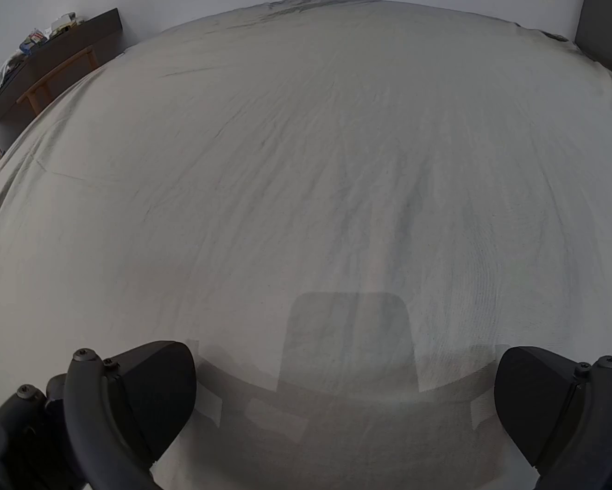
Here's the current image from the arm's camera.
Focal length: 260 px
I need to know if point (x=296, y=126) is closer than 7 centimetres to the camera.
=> No
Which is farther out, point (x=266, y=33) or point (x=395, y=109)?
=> Point (x=266, y=33)
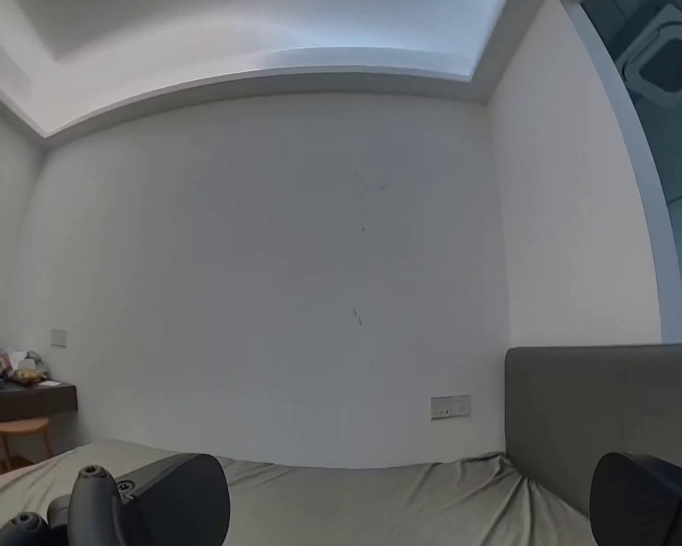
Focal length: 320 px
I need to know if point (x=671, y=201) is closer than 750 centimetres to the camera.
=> Yes
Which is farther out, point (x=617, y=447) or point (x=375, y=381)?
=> Point (x=375, y=381)
